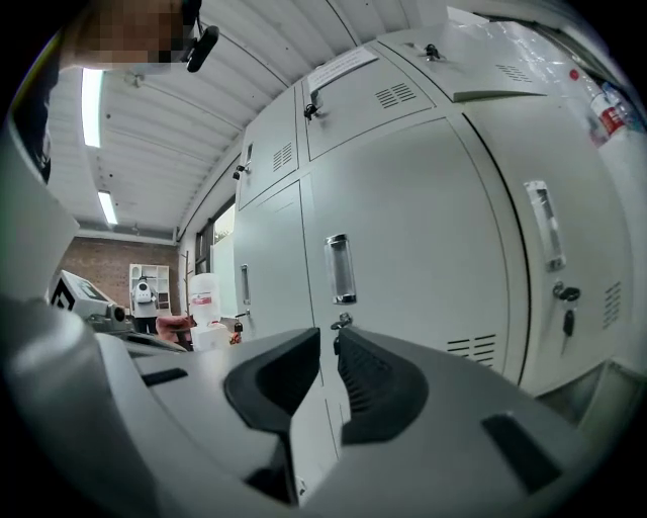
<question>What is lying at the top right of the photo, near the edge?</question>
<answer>Plastic bottles</answer>
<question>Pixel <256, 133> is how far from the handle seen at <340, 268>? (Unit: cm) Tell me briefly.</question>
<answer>Close to 60 cm.</answer>
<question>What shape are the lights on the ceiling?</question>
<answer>They are long, narrow strips.</answer>
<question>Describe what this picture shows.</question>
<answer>A gripper with dark-tipped jaws is in front of a row of pale metal lockers with keys in their locks, in a room with a white ridged ceiling and a brick wall at the back.</answer>
